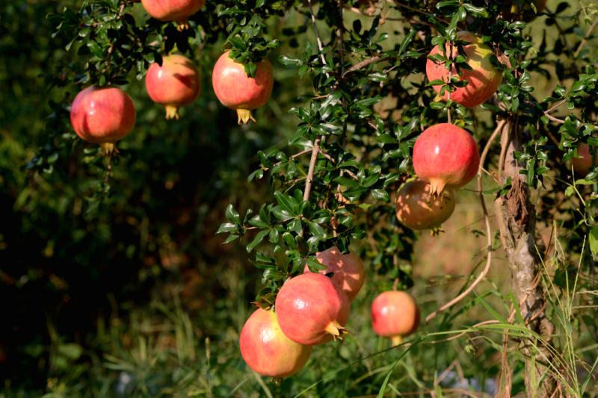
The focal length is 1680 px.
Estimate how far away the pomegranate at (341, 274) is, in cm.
209.4
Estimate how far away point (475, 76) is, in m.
2.075
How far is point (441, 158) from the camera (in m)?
2.041
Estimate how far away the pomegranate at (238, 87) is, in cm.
212.1
